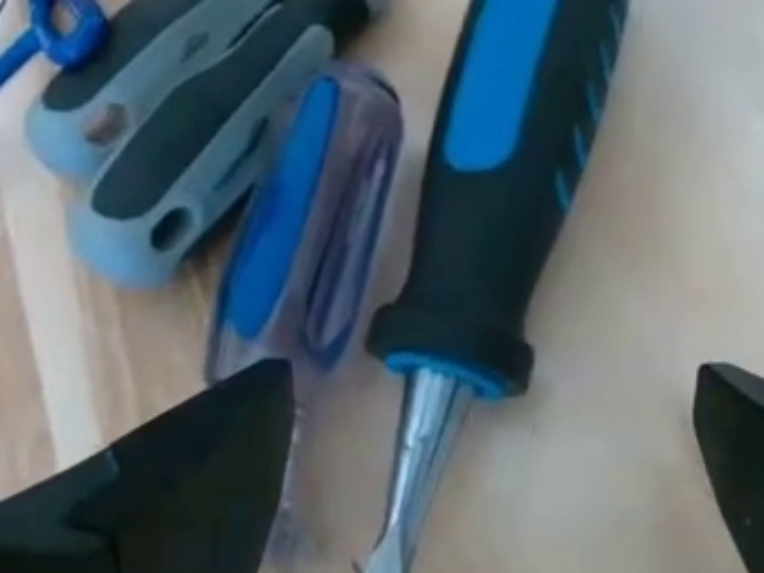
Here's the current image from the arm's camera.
[request] If you pull the grey-handled screwdriver at (180,23) toward the centre of the photo, on which side of it are you, left or right?
(A) right (B) left
[reply] A
[request] Which way, left or right, should a helper shove the grey-handled screwdriver at (180,23), as seen by the camera, so the gap between it and the gripper grows?
(A) left (B) right
[reply] A
